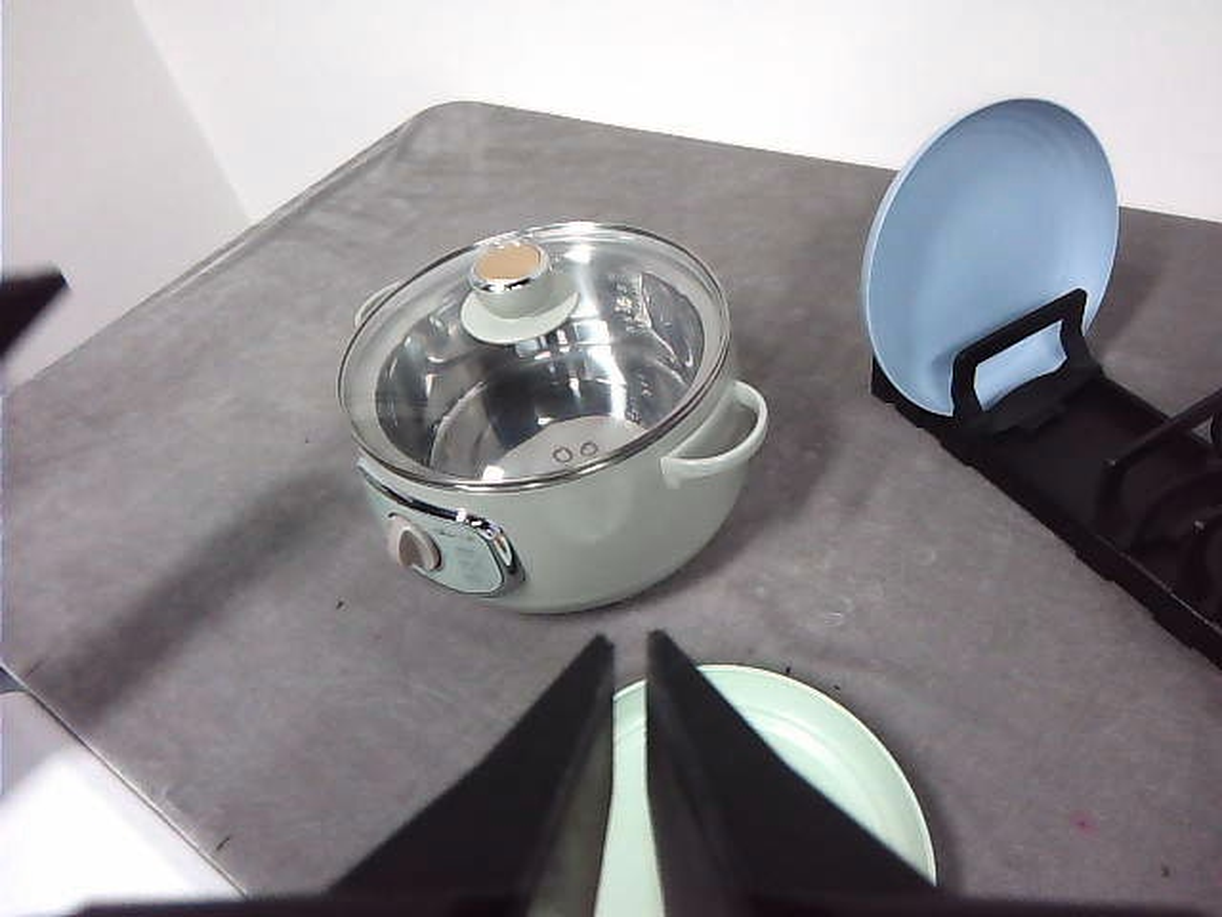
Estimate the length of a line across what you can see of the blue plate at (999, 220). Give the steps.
True size ≈ 19.3 cm
Edge pixels: (866, 323), (1108, 166)
Apparent size = √((1108 - 866)² + (323 - 166)²) = 288 px
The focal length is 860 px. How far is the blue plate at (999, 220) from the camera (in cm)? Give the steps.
Distance = focal length × true size / apparent size = 860 × 19.3 / 288 = 57.6 cm
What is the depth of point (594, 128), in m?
0.998
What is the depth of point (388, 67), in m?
1.152
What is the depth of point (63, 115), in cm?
130.5
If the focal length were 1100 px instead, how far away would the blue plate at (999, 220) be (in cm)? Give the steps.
Distance = focal length × true size / apparent size = 1100 × 19.3 / 288 = 73.7 cm
